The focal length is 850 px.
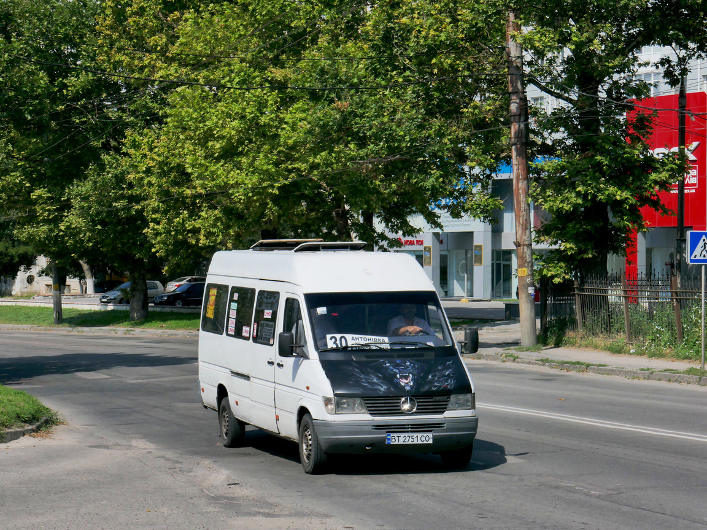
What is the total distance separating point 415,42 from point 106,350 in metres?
13.8

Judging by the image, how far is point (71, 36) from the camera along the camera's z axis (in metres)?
40.2

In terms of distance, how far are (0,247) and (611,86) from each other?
61594mm

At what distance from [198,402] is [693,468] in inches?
344

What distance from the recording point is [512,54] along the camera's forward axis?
74.6ft

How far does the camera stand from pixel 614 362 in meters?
20.1

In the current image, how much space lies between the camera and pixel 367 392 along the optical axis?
8.18m

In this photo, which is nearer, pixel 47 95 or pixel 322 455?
pixel 322 455

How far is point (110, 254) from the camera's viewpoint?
40938mm

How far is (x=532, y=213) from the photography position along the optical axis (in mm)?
52688

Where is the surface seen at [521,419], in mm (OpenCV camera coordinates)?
(2416, 2213, 12195)

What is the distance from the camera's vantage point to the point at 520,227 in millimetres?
23031

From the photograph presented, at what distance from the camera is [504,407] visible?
13.5 metres

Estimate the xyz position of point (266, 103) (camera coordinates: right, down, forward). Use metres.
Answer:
(-3.25, -5.98, 31.58)

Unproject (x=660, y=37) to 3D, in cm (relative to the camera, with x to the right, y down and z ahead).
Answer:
(830, -614, 2298)

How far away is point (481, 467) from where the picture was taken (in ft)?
29.1

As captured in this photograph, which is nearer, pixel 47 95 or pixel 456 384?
pixel 456 384

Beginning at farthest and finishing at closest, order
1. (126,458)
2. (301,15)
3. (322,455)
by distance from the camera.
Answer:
(301,15), (126,458), (322,455)

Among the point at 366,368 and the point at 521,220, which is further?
the point at 521,220

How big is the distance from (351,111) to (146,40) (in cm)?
1680

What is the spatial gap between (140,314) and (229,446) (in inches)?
1313

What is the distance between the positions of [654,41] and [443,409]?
1872 centimetres

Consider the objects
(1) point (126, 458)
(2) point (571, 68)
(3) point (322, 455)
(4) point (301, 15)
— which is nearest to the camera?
(3) point (322, 455)
